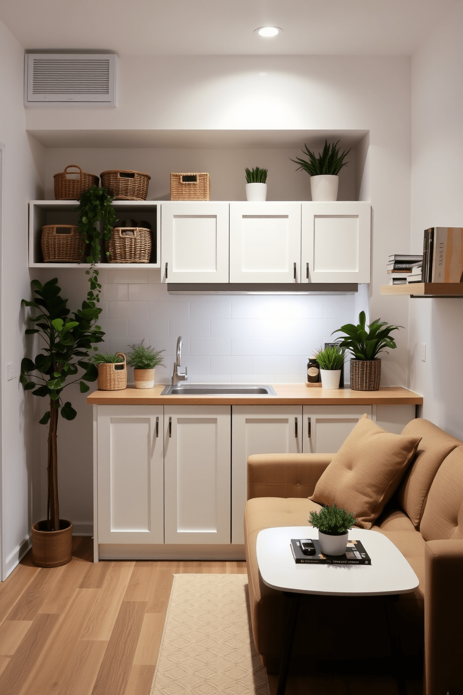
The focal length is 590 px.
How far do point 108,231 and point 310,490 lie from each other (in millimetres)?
1908

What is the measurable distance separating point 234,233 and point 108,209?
0.77 metres

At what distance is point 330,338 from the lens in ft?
13.0

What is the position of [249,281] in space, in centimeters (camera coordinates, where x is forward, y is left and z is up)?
(357, -11, 40)

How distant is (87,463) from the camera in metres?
3.97

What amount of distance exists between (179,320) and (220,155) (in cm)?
112

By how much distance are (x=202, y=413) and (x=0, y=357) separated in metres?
1.15

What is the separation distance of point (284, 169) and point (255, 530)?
2394mm

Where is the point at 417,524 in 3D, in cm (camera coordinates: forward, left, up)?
(247, -78, -74)

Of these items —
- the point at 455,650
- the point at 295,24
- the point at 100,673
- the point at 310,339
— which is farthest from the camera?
the point at 310,339

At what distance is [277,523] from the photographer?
2582mm

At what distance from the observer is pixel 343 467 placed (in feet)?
9.02

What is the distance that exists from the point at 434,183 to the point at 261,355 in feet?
4.96

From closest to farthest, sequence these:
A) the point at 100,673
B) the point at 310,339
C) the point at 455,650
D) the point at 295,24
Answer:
the point at 455,650, the point at 100,673, the point at 295,24, the point at 310,339

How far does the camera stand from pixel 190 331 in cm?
396

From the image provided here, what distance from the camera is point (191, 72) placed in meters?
3.52

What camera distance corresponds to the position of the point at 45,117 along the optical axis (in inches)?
139

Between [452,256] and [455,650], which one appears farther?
[452,256]

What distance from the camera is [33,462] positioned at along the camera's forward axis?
3.82 m

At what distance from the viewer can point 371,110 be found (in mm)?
3529

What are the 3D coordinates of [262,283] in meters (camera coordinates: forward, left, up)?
(3.64, -0.19, 0.39)

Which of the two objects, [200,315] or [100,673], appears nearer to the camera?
[100,673]
